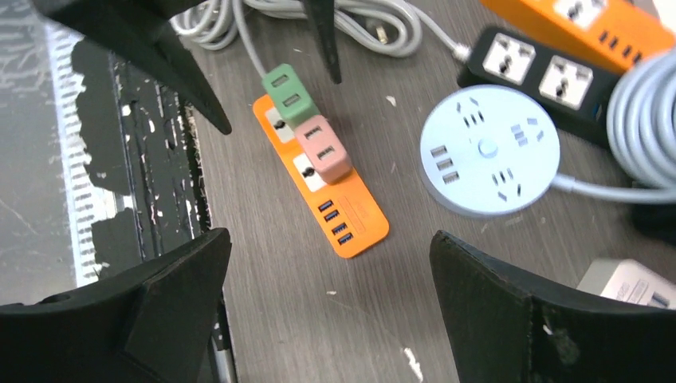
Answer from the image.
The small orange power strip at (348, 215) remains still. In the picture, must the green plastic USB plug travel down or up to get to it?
down

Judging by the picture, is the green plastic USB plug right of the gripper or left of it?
left

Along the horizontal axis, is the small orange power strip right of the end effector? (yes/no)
yes

